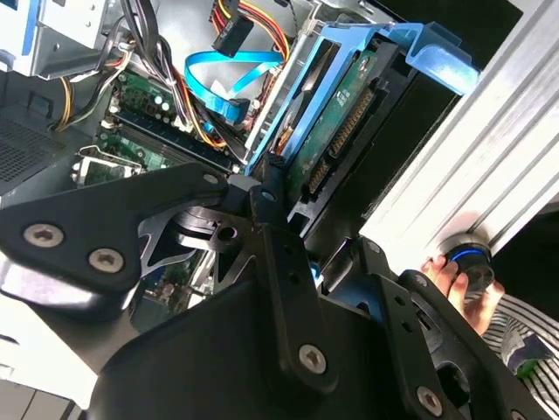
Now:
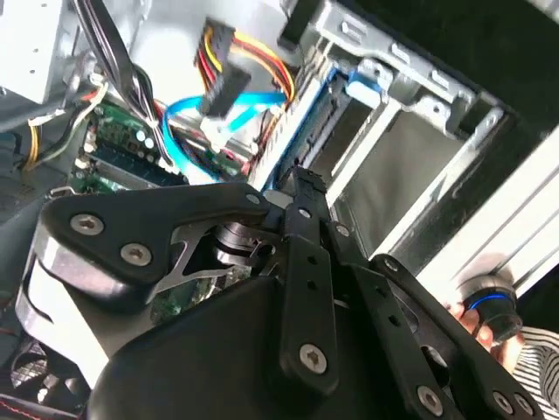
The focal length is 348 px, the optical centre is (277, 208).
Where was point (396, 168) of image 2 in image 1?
hidden
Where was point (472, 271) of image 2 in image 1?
[452, 230]
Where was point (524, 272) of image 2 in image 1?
[497, 231]
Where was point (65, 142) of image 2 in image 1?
[92, 106]
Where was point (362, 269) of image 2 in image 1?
on the gripper
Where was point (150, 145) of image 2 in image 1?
[166, 108]
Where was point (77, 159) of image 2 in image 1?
[103, 121]
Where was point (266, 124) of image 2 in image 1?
[267, 85]
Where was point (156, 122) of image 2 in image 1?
[174, 81]
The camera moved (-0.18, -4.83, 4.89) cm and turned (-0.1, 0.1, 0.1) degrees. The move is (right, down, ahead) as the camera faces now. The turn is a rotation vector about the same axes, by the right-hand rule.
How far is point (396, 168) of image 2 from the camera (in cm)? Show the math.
Match in image 1: hidden, so can't triangulate
Depth by eye: about 26.9 cm
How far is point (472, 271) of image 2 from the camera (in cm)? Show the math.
Match in image 1: (452, 230)
Lens distortion: small
Corrected for the turn = (452, 230) rotated by (0.1, -0.1, -0.1) degrees = (451, 229)
Shift in y = 229 - 271 = -42 px
Pixels from centre = 229 - 208 = 21 px
Depth = (focal length * move down - pixels from centre * move ahead) / shift = (348 * (-4.83) - 21 * 4.89) / (-42) = (-1680.84 - 102.69) / (-42) = -1783.53 / (-42) = 42.5 cm
